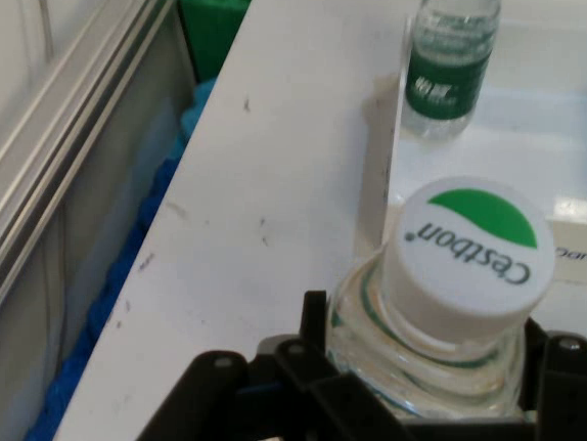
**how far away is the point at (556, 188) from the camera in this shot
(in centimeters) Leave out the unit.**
51

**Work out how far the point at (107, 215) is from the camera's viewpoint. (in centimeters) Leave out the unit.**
91

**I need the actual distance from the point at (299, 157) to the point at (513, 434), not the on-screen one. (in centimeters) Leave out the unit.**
45

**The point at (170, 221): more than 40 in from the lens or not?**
no

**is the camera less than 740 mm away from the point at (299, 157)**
yes

